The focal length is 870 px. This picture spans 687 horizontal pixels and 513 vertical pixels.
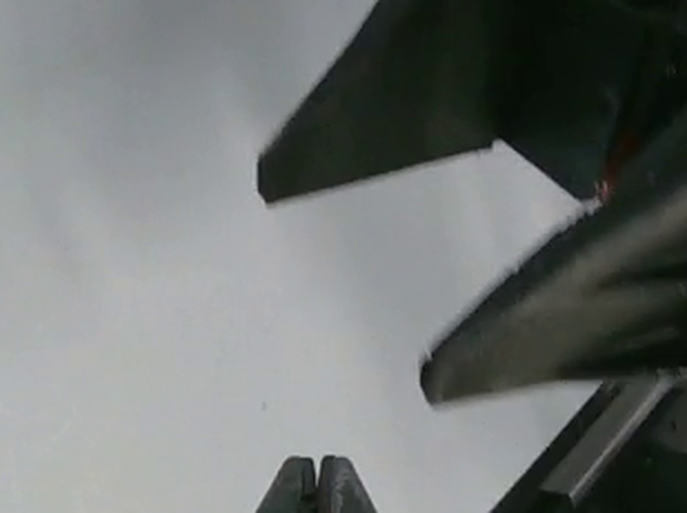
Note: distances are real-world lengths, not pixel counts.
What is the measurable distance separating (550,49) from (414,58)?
4.1 cm

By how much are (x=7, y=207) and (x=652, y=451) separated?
439mm

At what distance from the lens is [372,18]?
0.225m

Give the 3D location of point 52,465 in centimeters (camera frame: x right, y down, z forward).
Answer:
(-9.0, 6.4, 26.0)

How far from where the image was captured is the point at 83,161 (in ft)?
0.884

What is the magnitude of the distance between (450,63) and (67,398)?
15.0 centimetres

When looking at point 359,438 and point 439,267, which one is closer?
point 359,438

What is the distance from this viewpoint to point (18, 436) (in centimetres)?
25.2

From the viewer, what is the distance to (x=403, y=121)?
9.37 inches

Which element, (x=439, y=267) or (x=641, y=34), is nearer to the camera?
(x=641, y=34)

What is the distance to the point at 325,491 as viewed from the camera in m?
0.125

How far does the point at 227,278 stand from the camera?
31.2 centimetres

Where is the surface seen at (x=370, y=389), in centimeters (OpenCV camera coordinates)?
(1.1, 5.7, 37.0)

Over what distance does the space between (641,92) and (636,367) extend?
76mm

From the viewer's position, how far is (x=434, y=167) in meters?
0.399

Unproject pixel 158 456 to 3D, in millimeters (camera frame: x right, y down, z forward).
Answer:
(-63, 68, 289)

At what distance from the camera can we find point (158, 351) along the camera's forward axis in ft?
0.949

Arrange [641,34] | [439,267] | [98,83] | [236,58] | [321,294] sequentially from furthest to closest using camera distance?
1. [439,267]
2. [321,294]
3. [236,58]
4. [98,83]
5. [641,34]

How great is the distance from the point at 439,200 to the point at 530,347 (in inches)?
9.18

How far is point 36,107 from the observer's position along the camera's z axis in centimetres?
25.8

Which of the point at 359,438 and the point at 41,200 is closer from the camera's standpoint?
the point at 41,200

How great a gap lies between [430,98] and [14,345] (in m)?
0.138

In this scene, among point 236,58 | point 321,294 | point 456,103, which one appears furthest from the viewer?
point 321,294
